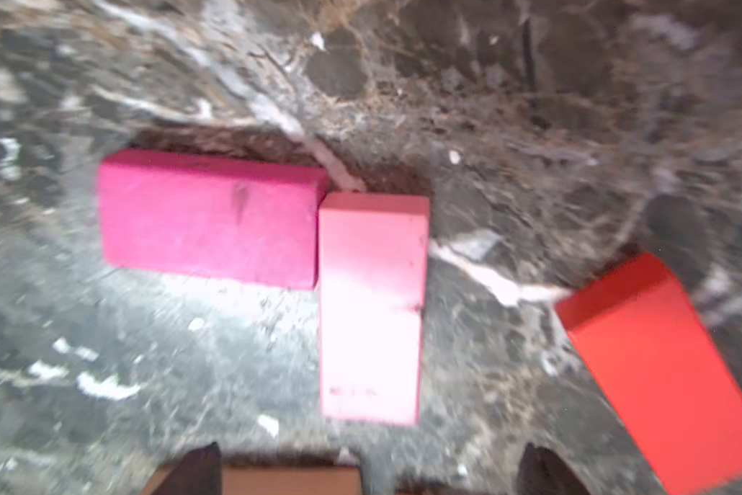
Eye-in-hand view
how wide the red block near column 664, row 373 is? ~1.2 inches.
Actual length of the pink block near column 373, row 307, please. ~2.5 inches.
How long is the red block near column 664, row 373? ~2.5 inches.
Looking at the pink block near column 373, row 307, how wide is it? ~1.1 inches.
Along the viewing direction, how far away is the loose magenta block near column 207, row 217? ~5.1 inches.
Measure how far the red block near column 664, row 373 and the loose magenta block near column 207, row 217 are from each other. ~5.0 inches.
